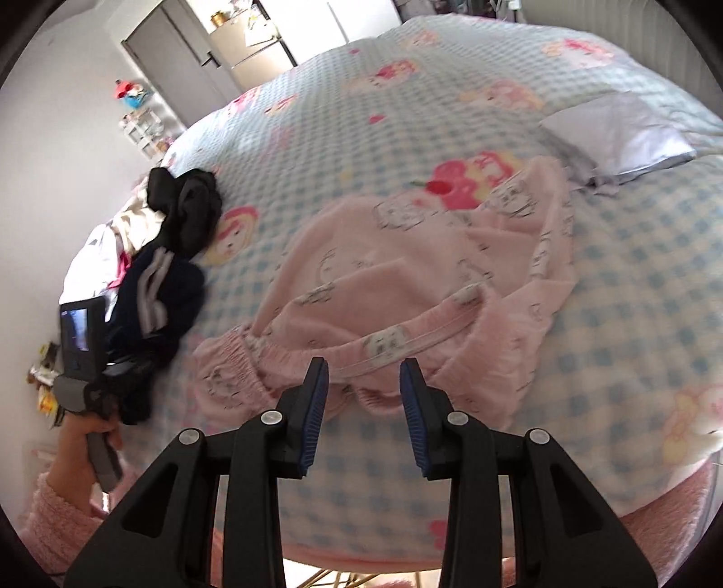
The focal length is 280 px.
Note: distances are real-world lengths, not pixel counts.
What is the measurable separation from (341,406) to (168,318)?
252 mm

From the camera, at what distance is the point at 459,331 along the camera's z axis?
15.8 centimetres

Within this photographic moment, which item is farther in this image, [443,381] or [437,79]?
[437,79]

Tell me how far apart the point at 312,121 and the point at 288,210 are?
12.72 inches

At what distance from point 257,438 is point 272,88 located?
114.5 centimetres

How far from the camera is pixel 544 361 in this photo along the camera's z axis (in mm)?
155

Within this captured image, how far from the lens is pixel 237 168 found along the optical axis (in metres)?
0.56

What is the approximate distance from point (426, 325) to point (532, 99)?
0.46 m

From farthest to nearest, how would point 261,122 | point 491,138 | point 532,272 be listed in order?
1. point 261,122
2. point 491,138
3. point 532,272

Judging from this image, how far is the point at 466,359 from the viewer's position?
14.2 cm

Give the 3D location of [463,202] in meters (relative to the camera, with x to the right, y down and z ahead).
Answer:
(0.108, -0.094, 0.263)

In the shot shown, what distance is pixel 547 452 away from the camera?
0.06 meters

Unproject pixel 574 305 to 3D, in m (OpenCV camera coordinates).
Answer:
(0.159, 0.008, 0.160)

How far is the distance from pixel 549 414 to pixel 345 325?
0.515 ft

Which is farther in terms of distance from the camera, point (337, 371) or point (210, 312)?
point (210, 312)

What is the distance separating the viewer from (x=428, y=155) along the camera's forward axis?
1.070 feet

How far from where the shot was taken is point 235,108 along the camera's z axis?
2.858ft

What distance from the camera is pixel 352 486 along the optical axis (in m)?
0.17

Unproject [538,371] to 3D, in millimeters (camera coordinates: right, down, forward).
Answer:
(121, 52, 154)

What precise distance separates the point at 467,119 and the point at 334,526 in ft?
1.71

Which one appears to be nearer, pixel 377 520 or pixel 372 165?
pixel 377 520

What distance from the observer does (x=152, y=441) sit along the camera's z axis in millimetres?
235

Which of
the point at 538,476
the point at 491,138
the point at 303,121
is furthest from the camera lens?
the point at 303,121
